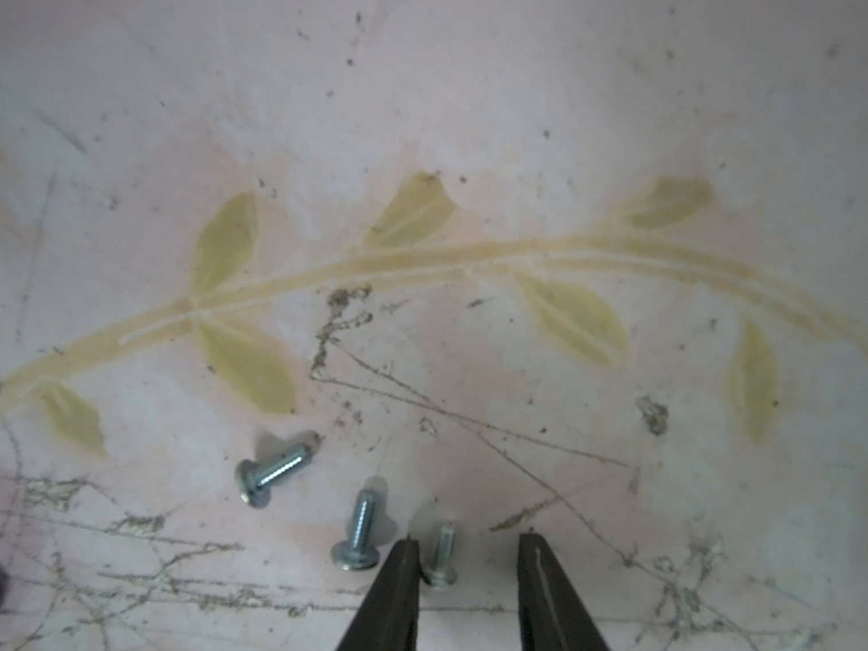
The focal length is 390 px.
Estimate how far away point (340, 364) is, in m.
0.094
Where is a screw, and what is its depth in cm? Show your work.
Location: (355, 555)
Edge pixels: (355, 503), (355, 570)
Span in the image = 570 - 503 = 67 px
Actual span ~ 1.6 cm
Depth = focal length * actual span / span in the image = 390 * 1.6 / 67 = 9.3 cm
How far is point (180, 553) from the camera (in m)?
0.103
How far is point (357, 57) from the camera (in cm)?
8.6
